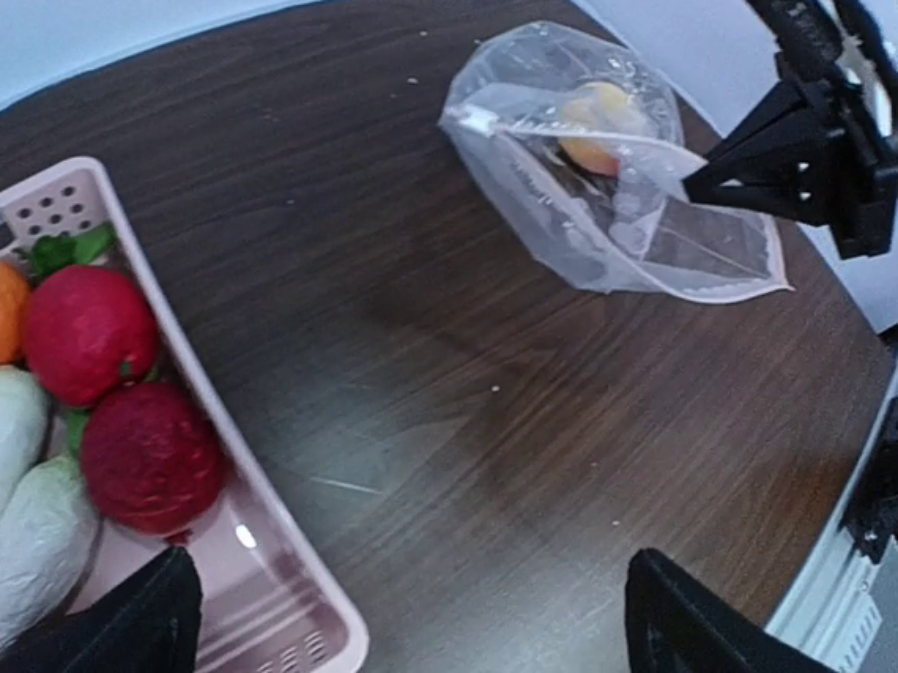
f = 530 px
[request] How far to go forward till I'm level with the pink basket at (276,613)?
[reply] 0.092 meters
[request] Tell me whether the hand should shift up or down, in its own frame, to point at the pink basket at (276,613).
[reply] down
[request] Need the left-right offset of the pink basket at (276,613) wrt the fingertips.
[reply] left: 0.071 meters
